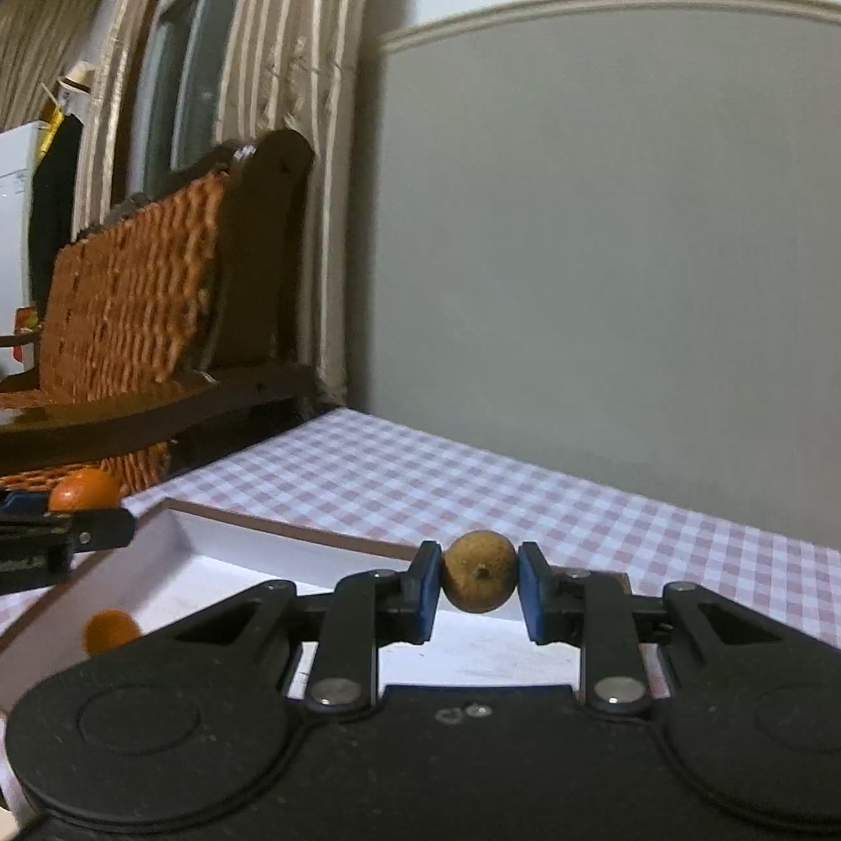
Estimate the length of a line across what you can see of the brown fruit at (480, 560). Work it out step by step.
Real size: about 2.3 cm
Edge pixels: (480, 530), (480, 612)
Apparent size = 612 - 530 = 82 px
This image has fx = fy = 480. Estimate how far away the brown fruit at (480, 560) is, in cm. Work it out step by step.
Depth = focal length * real size / apparent size = 480 * 2.3 / 82 = 13.5 cm
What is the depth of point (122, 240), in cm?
75.8
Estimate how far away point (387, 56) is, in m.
0.522
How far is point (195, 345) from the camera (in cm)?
54.2
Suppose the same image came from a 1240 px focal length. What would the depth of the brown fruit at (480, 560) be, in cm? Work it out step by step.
Depth = focal length * real size / apparent size = 1240 * 2.3 / 82 = 34.8 cm
